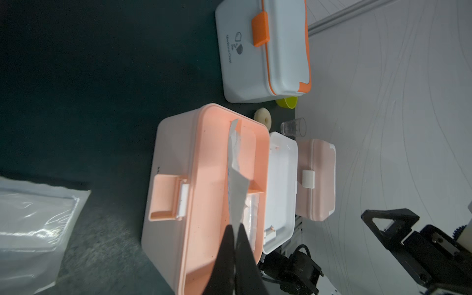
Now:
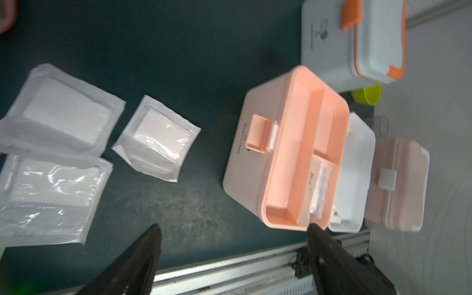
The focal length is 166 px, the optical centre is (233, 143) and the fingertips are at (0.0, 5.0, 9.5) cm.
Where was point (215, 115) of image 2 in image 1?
[116, 162]
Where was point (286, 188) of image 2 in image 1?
[213, 237]
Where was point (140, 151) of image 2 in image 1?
out of view
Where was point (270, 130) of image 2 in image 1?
[180, 192]
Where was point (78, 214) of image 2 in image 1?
out of view
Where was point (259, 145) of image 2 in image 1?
[170, 209]
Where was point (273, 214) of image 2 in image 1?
[197, 277]
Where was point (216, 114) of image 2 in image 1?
[116, 162]
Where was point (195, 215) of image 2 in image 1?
out of view
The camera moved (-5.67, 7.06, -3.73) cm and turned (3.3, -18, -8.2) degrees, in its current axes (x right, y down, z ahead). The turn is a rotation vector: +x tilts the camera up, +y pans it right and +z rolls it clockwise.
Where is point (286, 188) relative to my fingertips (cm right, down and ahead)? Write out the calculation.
Match in image 1: (213, 237)
Lens distortion: small
Corrected for the turn = (213, 237) rotated by (-3.3, 18, 8.2) degrees = (251, 250)
Shift in y = 250 - 188 = 62 px
Pixels from centre = 250 - 143 = 107 px
Depth = (focal length * move down - pixels from centre * move ahead) / shift = (166 * 7.06 - 107 * (-3.73)) / 62 = (1171.96 - (-399.11)) / 62 = 1571.07 / 62 = 25.3 cm
Right of the camera: about 8.0 cm
Down from the camera: about 6.4 cm
Offset = (right, down, depth) - fingertips = (8.0, 6.4, 25.3) - (0.0, 5.0, 9.5) = (8.0, 1.4, 15.8) cm
Between the fingers? no
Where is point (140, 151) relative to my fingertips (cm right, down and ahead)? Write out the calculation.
Match in image 1: out of view, so can't triangulate
Depth: about 25.3 cm
Right of the camera = (x - centre x) * depth / focal length = (140 - 233) * 25.3 / 166 = -14.2 cm
Down from the camera = (y - centre y) * depth / focal length = (151 - 143) * 25.3 / 166 = 1.2 cm
Offset = (right, down, depth) - fingertips = (-14.2, 1.2, 25.3) - (0.0, 5.0, 9.5) = (-14.2, -3.8, 15.8) cm
Between the fingers? no
